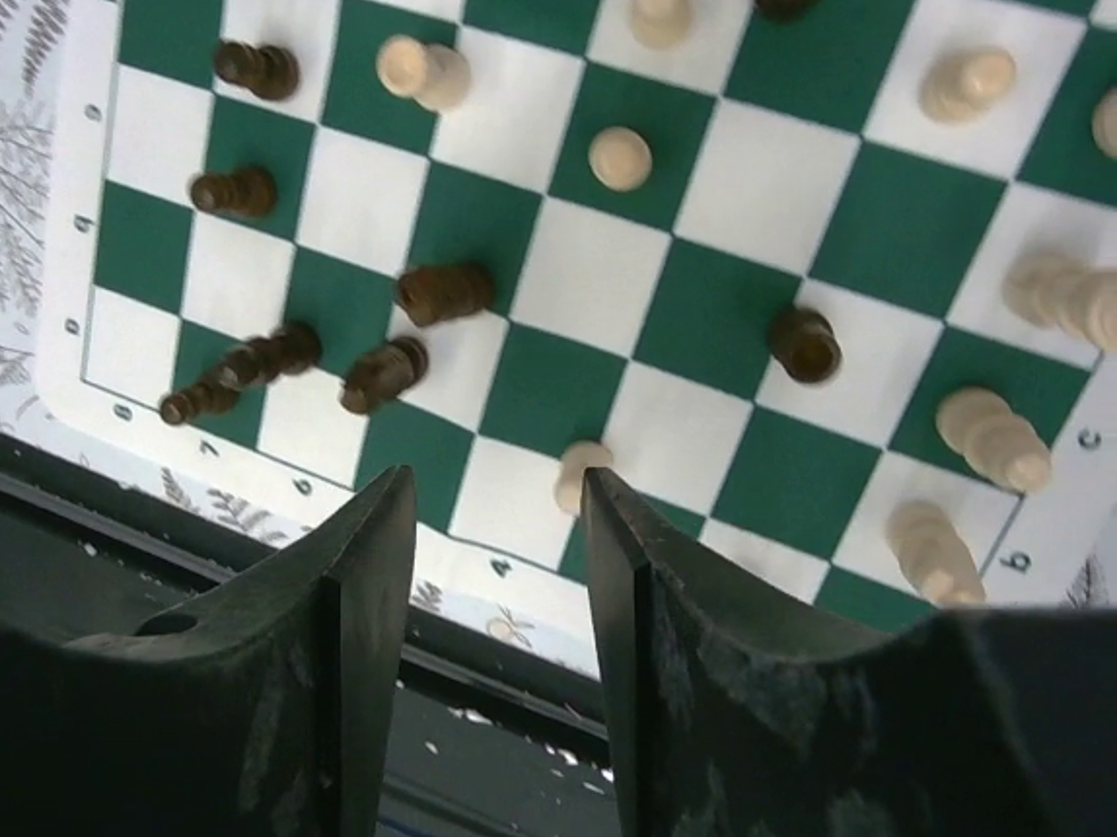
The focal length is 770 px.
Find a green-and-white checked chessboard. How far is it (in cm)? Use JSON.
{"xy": [802, 183], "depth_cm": 19.8}
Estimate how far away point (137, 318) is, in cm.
26.3
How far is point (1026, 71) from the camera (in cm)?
17.9
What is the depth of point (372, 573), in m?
0.109
